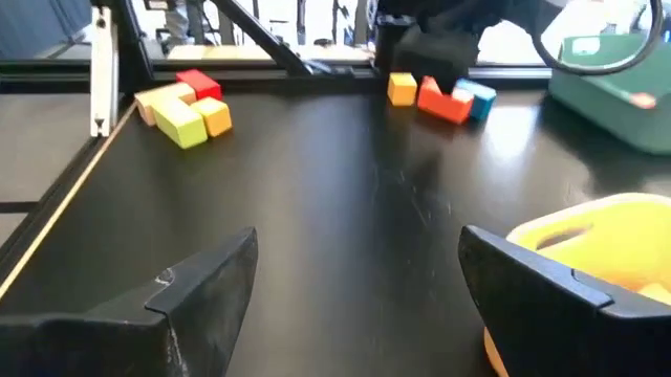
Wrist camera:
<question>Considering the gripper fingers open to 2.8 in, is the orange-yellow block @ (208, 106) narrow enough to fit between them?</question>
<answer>Yes</answer>
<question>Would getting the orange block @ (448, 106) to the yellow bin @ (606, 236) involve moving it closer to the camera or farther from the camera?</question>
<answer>closer</answer>
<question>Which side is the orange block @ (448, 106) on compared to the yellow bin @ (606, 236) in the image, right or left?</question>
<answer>left</answer>
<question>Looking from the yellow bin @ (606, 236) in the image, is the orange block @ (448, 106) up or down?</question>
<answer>up</answer>
